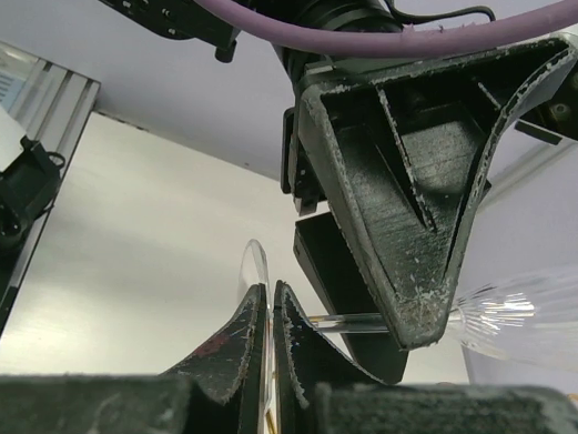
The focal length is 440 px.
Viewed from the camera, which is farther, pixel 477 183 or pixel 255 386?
pixel 477 183

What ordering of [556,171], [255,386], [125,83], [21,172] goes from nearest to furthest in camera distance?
[255,386], [21,172], [125,83], [556,171]

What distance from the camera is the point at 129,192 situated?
1.989ft

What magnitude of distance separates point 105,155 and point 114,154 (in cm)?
1.3

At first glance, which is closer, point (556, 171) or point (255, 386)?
point (255, 386)

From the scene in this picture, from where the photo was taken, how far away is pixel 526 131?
223 millimetres

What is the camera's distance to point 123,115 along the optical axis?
0.73 meters

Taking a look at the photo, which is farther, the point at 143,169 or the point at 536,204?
the point at 536,204

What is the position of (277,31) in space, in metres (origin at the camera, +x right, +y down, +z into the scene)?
(-0.004, -0.062, 0.149)

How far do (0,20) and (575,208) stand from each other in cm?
91.8

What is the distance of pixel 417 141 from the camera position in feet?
0.47

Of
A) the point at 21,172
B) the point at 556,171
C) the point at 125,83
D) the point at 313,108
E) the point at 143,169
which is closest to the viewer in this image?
the point at 313,108

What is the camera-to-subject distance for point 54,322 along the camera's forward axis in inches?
18.38

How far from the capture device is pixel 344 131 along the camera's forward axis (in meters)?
0.14

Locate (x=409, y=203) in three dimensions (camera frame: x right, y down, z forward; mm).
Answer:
(36, -4, 132)

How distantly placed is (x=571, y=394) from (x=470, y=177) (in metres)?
0.66

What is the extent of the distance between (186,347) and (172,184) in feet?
0.82

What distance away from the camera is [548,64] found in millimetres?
151

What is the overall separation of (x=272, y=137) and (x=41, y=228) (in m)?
0.40

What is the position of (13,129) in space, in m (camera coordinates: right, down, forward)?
(-0.245, -0.078, 0.384)

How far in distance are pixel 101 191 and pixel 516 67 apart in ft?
1.80

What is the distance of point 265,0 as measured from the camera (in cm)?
22.3

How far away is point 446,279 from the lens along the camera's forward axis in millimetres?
122
